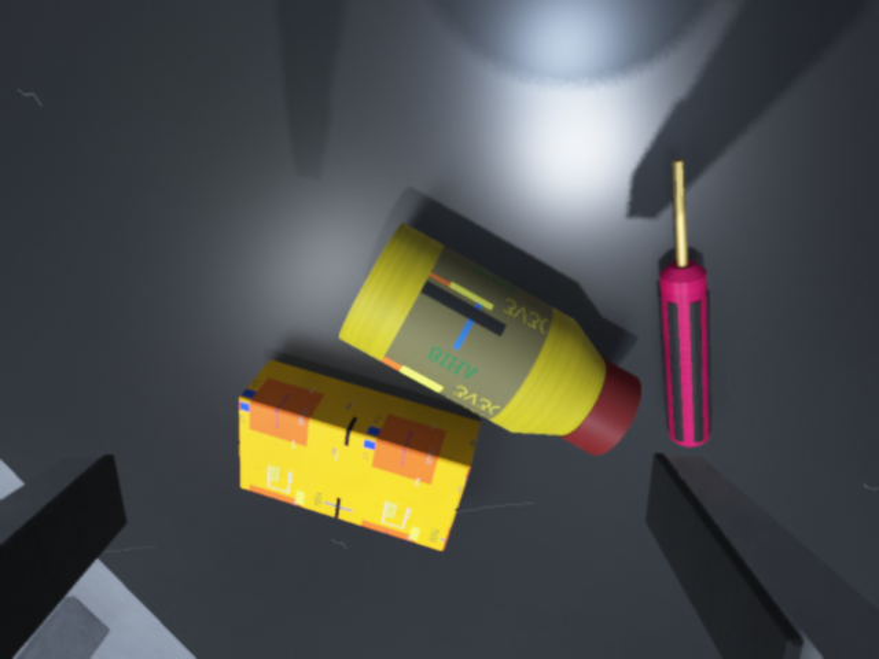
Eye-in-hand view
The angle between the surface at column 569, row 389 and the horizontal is 41°.
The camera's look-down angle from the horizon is 56°.
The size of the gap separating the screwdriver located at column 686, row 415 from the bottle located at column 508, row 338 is 1 cm.
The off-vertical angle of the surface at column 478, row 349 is 63°.
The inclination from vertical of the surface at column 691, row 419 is 82°.
